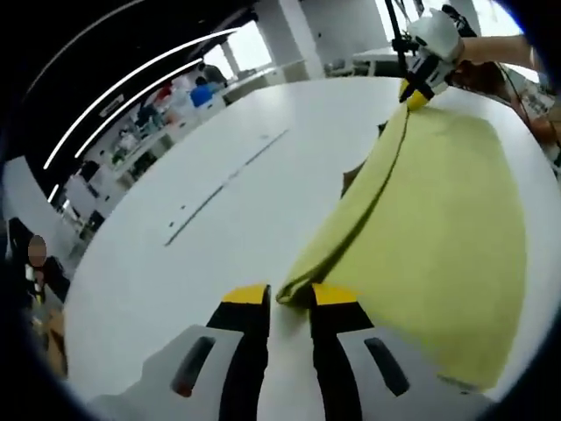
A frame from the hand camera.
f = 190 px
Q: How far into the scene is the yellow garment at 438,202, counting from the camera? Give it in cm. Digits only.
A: 12.7
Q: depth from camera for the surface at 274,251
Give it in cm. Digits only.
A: 16.2
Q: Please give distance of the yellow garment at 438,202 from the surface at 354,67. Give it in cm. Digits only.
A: 255.4
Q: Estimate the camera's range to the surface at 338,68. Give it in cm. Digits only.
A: 231.8
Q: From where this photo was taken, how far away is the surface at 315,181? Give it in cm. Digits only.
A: 20.6
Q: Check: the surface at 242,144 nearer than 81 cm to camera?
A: Yes
